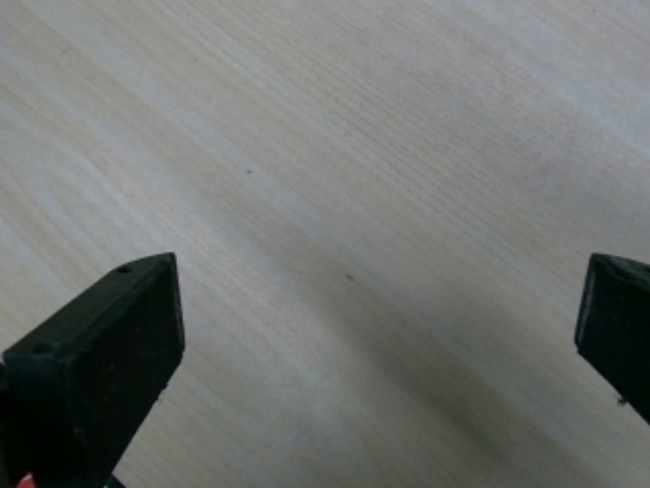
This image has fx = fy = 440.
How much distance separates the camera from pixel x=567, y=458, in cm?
13.0 cm.

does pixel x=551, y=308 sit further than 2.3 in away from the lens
Yep.

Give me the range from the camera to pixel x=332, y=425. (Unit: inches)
5.7 in.

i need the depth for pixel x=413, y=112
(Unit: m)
0.140 m.

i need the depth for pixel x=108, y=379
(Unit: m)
0.068 m.

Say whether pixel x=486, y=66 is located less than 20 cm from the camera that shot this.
Yep.

